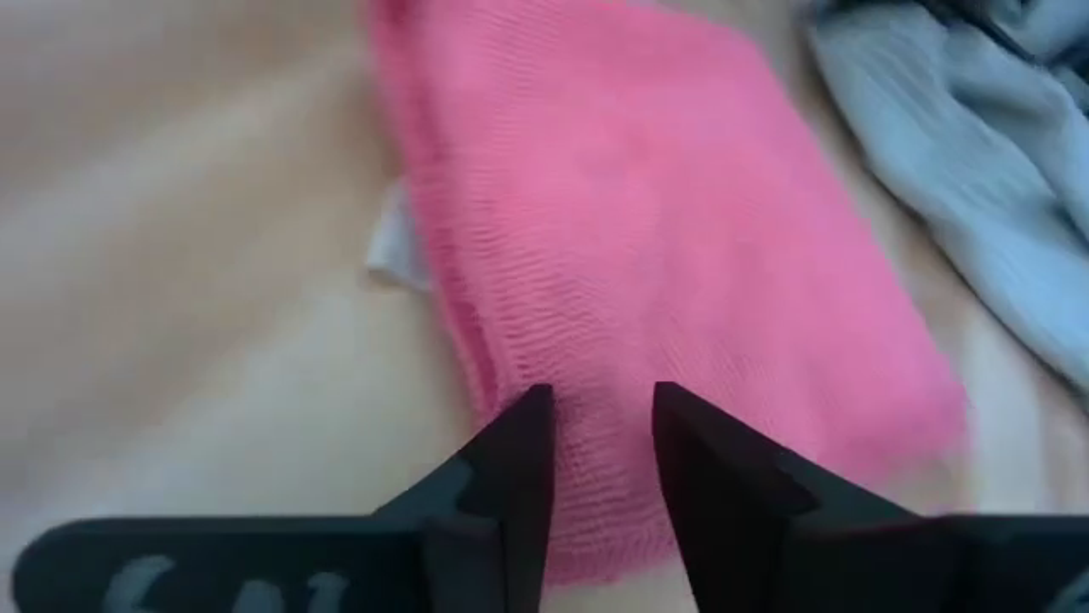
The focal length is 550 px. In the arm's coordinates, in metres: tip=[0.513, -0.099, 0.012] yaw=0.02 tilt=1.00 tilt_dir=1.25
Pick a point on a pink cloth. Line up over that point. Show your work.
Pink cloth: at (647, 222)
Where the gripper would land: (586, 417)
Error right in the image ≈ 0.017 m
Error up in the image ≈ 0.055 m
Image right, in the arm's axes = (cos(yaw), sin(yaw)) = (cos(0.02), sin(0.02)) = (1.000, 0.020)
Image up, in the arm's axes = (-sin(yaw), cos(yaw)) = (-0.020, 1.000)
Move = error right × image right + error up × image up = 0.017 × (1.000, 0.020) + 0.055 × (-0.020, 1.000) = (0.016, 0.055) m
Goal = tip + move = (0.513, -0.099) + (0.016, 0.055) = (0.529, -0.044) m
Distance to move = √(0.016² + 0.055²) = 0.057 m
Lined up already (within 0.02 m)? 0.057 ≥ 0.02, so no
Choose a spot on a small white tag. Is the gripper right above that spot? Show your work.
Small white tag: at (392, 256)
Where the gripper would land: (586, 417)
Error right in the image ≈ -0.043 m
Error up in the image ≈ 0.031 m
Image right, in the arm's axes = (cos(yaw), sin(yaw)) = (cos(0.02), sin(0.02)) = (1.000, 0.020)
Image up, in the arm's axes = (-sin(yaw), cos(yaw)) = (-0.020, 1.000)
Move = error right × image right + error up × image up = -0.043 × (1.000, 0.020) + 0.031 × (-0.020, 1.000) = (-0.044, 0.030) m
Goal = tip + move = (0.513, -0.099) + (-0.044, 0.030) = (0.469, -0.069) m
Distance to move = √((-0.044)² + 0.030²) = 0.053 m
Lined up (within 0.02 m)? 0.053 ≥ 0.02, so no
